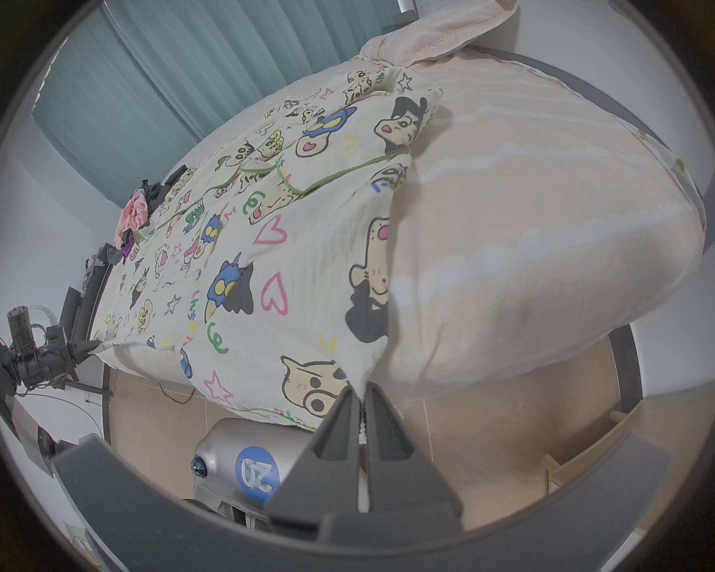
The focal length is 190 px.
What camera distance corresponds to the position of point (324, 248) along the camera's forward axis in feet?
0.271

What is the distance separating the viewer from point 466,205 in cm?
9.8

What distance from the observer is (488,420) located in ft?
1.091

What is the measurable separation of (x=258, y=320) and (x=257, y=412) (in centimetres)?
5.9

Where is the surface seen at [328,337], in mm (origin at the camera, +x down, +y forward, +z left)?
(22, 79, 12)

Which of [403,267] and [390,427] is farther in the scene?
[403,267]

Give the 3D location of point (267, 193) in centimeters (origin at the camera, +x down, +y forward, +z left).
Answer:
(-7.1, 13.2, 6.9)

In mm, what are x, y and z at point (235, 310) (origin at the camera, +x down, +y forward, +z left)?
(15, 100, 71)

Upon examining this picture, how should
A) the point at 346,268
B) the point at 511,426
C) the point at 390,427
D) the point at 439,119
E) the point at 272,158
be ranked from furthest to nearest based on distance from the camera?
the point at 511,426, the point at 272,158, the point at 439,119, the point at 346,268, the point at 390,427

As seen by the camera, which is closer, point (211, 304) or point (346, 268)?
point (346, 268)

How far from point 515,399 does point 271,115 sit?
2.643 feet

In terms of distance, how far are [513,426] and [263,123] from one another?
828 millimetres

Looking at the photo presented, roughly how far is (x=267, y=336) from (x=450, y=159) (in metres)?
0.165

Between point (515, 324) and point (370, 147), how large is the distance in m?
0.134

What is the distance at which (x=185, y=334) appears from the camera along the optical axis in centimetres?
11.1

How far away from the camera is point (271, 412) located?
91 millimetres

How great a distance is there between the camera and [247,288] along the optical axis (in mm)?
99

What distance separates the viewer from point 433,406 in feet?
1.267

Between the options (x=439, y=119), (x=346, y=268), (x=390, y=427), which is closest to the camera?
(x=390, y=427)

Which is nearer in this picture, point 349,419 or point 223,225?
point 349,419

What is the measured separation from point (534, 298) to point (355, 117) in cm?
15.7

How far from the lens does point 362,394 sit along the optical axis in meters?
0.072

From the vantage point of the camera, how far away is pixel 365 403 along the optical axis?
0.219 ft
